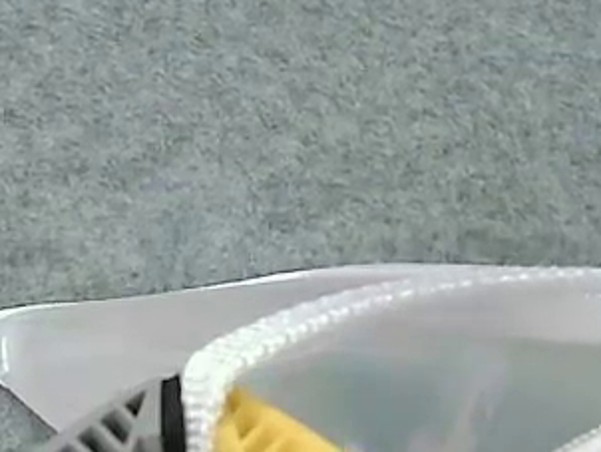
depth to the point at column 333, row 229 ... 35.4 centimetres
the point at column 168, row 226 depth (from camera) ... 33.0 centimetres
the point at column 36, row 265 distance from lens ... 30.6 centimetres
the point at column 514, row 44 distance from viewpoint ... 42.9 centimetres
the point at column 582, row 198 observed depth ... 40.3 centimetres
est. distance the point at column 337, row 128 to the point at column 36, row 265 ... 13.7 centimetres
